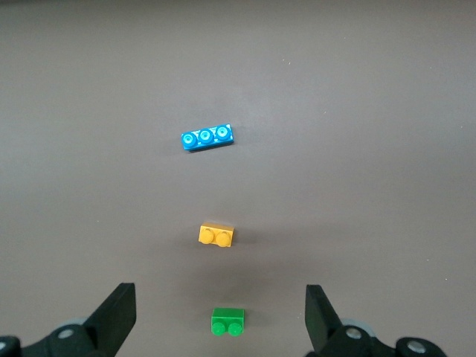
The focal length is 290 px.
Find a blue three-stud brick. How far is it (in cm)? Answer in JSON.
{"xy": [207, 137], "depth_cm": 53.4}
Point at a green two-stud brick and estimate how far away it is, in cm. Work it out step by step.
Pixel: (228, 323)
Edges: (211, 321), (244, 322)
Size in pixels = √((244 - 211)² + (322 - 321)²) = 33 px
Actual size ≈ 6.3 cm
Depth = focal length · actual size / size in pixels = 290 · 6.3 / 33 = 55.4 cm
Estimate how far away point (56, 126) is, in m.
0.583
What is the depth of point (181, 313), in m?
0.599
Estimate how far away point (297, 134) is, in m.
0.571
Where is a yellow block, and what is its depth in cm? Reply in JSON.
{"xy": [217, 235], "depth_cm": 54.3}
